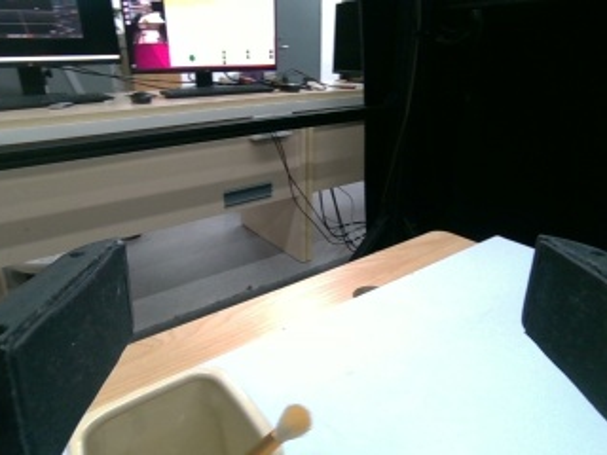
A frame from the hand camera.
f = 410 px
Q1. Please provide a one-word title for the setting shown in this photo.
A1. Workspace

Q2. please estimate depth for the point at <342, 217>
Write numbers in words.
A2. two hundred six centimetres

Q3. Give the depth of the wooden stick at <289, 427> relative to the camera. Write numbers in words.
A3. sixteen centimetres

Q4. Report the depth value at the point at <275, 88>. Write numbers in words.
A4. one hundred seventy-three centimetres

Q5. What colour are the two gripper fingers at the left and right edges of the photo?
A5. Black or dark grey

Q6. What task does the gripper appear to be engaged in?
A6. Possibly handling a stick-like object at a container

